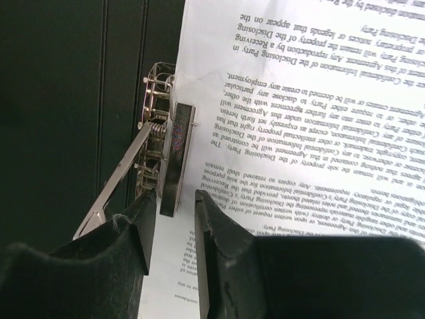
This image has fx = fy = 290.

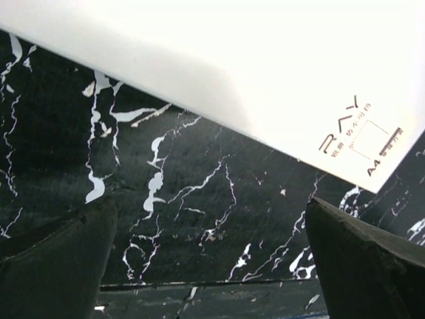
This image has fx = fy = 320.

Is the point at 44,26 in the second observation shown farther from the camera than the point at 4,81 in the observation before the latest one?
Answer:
no
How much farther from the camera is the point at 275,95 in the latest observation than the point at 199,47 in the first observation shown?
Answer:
2.9 centimeters
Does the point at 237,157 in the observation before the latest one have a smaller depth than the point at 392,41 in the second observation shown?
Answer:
yes
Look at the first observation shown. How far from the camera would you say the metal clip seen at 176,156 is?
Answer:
15.7 centimeters
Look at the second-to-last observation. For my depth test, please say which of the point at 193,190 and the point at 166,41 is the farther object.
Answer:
the point at 193,190
